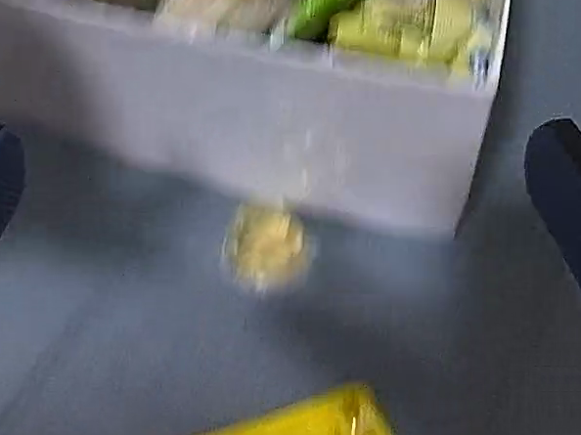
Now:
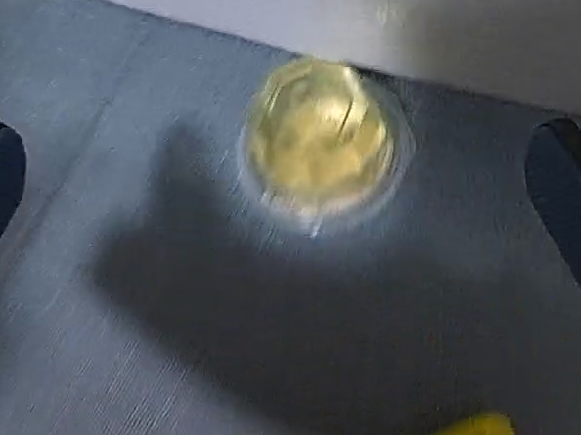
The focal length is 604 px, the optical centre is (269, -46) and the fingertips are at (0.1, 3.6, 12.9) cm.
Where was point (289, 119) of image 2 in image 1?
[251, 234]
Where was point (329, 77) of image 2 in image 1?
[272, 211]
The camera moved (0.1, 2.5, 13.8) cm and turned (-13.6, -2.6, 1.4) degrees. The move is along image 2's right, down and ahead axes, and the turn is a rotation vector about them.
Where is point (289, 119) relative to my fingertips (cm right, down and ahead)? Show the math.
Match in image 1: (251, 234)
Lens distortion: too large to triangulate
Estimated depth ≈ 12.9 cm
Right of the camera = (x - centre x) × depth / focal length = (289 - 269) × 12.9 / 604 = 0.4 cm
Down from the camera = (y - centre y) × depth / focal length = (119 - (-46)) × 12.9 / 604 = 3.5 cm
From the fingertips = (right, down, depth) - fingertips = (0.4, 3.5, 12.9) - (0.1, 3.6, 12.9) = (0.3, -0.1, 0.0) cm
Would closing now pinch that exact spot? yes
